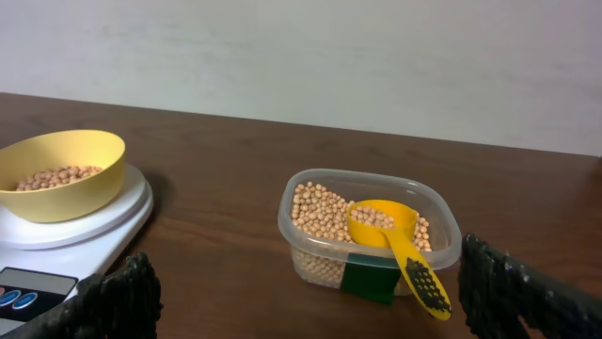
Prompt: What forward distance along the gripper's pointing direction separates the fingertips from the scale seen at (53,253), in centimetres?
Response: 14.2cm in the pointing direction.

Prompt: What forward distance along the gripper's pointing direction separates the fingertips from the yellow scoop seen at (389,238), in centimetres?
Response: 13.1cm in the pointing direction.

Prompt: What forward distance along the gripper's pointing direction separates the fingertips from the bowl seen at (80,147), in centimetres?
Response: 24.9cm in the pointing direction.

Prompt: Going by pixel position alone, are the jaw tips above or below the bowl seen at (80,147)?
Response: The jaw tips appear below the bowl seen at (80,147) in the image.

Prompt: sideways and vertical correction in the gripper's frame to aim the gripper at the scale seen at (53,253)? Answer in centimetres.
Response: Move 22.2cm left and 11.2cm down.

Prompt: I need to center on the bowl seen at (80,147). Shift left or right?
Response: I'd say left.

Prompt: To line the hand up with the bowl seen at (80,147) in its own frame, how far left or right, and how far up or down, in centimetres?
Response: It's 25.0cm left and 5.1cm down.

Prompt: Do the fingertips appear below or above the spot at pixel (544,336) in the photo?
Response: The fingertips appear above the spot at pixel (544,336) in the photo.

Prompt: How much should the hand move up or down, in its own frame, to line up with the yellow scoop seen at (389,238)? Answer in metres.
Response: Move 0.085m down.

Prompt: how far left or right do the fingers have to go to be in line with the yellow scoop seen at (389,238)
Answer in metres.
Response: Best guess: 0.074m right.

